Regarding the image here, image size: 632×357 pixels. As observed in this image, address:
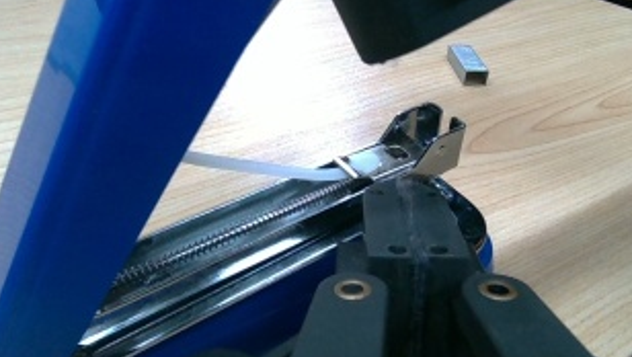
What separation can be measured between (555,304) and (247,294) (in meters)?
0.087

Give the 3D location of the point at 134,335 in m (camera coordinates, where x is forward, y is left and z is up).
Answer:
(0.089, 0.035, -0.031)

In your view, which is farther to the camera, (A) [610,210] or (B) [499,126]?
(B) [499,126]

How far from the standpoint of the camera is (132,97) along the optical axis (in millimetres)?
57

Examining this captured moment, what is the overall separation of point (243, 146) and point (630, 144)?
0.166 meters

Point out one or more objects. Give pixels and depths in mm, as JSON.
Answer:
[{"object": "metal staple channel", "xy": [257, 220], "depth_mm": 97}]

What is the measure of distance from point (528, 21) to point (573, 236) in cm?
22.6

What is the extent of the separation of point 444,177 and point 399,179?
6.9 cm

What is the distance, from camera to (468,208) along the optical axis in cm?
11.0

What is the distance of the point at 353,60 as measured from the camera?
251mm

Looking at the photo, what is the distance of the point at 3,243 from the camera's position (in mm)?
72

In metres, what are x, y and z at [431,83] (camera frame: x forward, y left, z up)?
(0.228, -0.060, 0.049)

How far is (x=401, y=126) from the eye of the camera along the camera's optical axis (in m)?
0.116

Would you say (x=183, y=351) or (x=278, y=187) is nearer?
(x=183, y=351)

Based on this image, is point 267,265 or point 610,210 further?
point 610,210

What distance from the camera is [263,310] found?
0.089 metres

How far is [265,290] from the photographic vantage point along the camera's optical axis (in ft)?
0.288

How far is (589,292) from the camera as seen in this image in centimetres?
12.1
